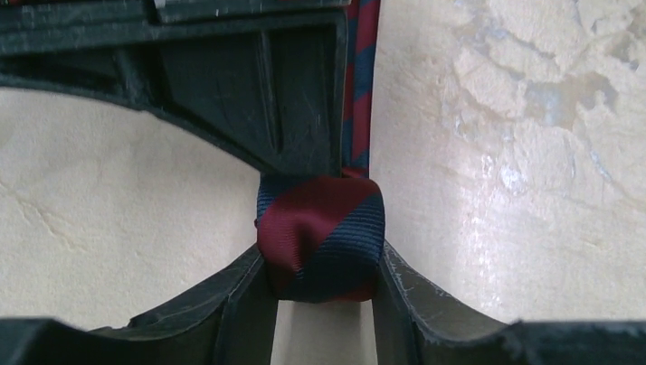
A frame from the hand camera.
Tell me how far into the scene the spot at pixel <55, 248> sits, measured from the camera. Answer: 7.0 inches
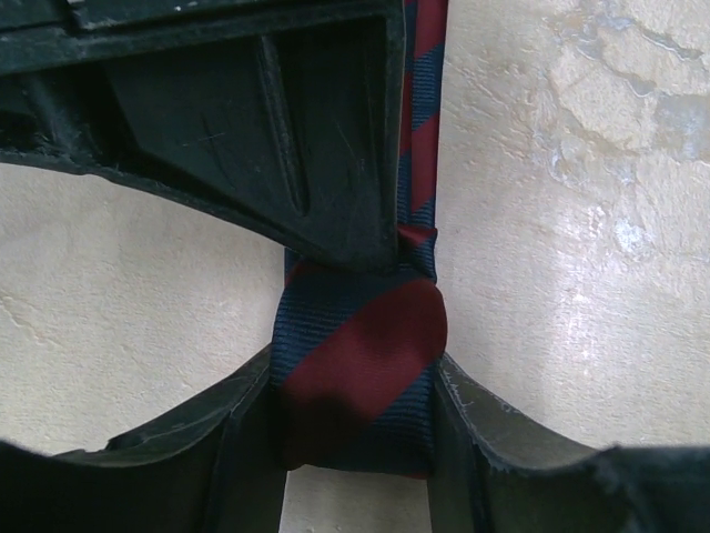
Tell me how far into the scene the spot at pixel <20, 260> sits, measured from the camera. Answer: 6.9 inches
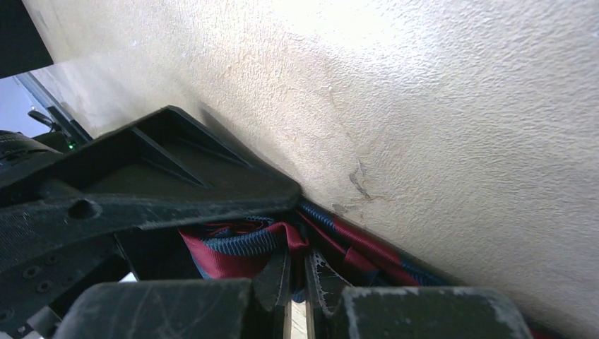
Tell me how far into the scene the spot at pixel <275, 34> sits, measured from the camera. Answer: 3.9 inches
